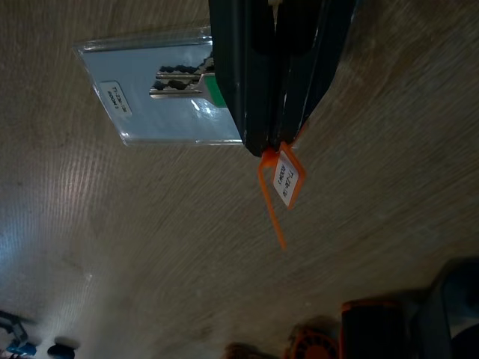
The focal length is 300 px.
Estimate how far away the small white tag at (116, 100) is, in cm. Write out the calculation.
Actual size ~ 2.0 cm
Edges: (107, 81), (124, 115)
Size in the image = sqrt((124 - 107)**2 + (115 - 81)**2) = 38 px
Distance from the camera = focal length * actual size / size in the image = 300 * 2.0 / 38 = 15.8 cm
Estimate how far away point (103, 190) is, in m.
0.23
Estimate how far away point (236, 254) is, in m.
0.26
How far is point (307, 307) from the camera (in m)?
0.31
